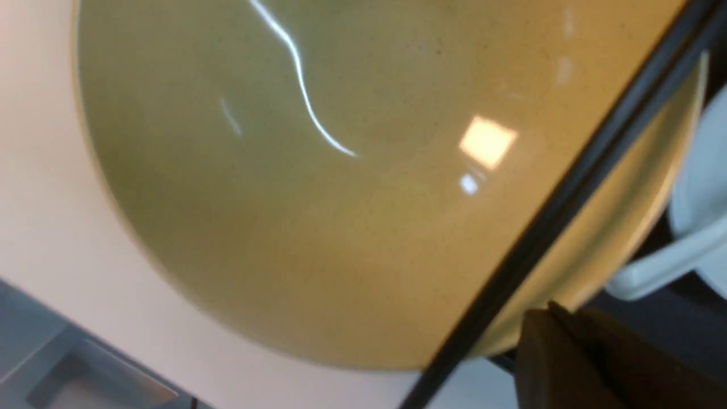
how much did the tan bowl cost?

can't tell its price from a photo.

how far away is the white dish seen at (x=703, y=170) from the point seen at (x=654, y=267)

approx. 5.6 cm

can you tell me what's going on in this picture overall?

a big glossy tan bowl fills most of the view, with bright reflections on it. a long black bar cuts diagonally across the right side, and there are some white pieces on a dark area at the right edge. the lower left has a pale surface and something grey in the corner.

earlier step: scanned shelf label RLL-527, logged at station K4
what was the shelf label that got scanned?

it was RLL-527

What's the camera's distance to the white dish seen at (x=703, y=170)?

approx. 24.8 cm

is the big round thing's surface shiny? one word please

yes

